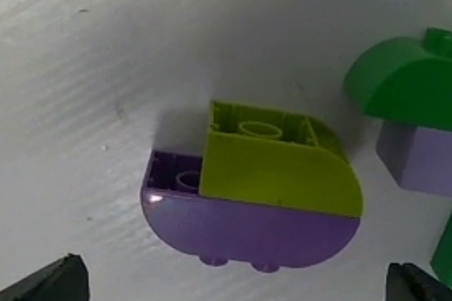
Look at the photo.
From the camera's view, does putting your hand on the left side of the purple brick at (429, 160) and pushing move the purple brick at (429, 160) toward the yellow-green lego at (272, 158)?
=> no
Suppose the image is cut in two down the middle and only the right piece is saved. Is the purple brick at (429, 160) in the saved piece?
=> yes
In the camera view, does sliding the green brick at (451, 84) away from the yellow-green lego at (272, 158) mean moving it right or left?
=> right
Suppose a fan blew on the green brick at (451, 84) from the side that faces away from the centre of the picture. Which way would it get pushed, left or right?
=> left
